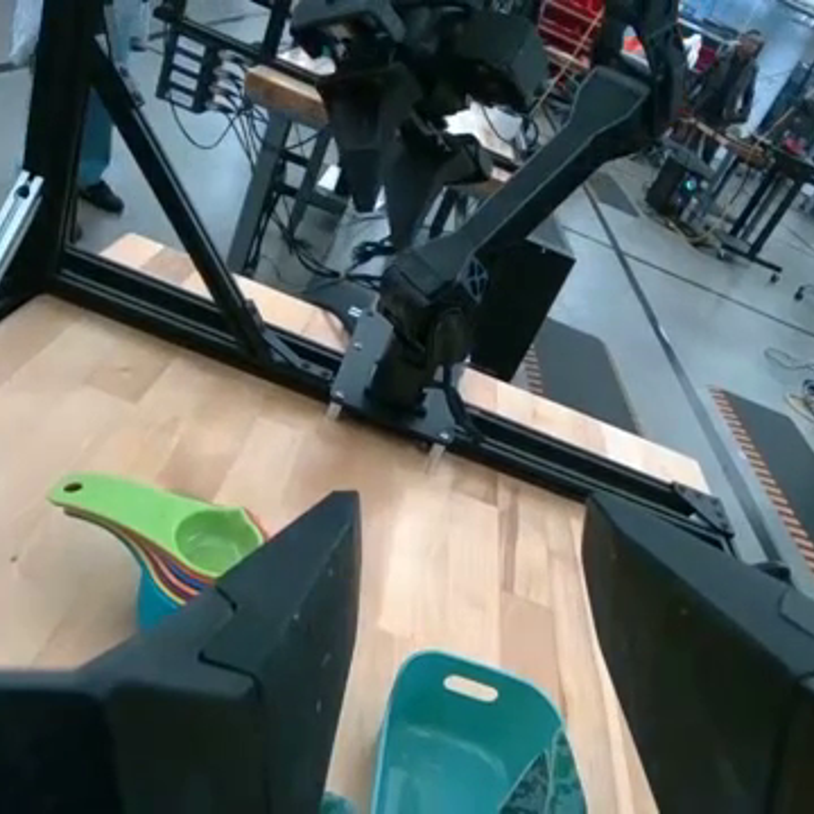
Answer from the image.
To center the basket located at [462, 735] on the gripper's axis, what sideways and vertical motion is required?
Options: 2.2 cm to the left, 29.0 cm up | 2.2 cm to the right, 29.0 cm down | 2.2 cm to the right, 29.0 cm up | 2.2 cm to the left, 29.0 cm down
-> 2.2 cm to the right, 29.0 cm down
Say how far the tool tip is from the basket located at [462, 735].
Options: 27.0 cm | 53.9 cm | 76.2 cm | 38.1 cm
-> 38.1 cm
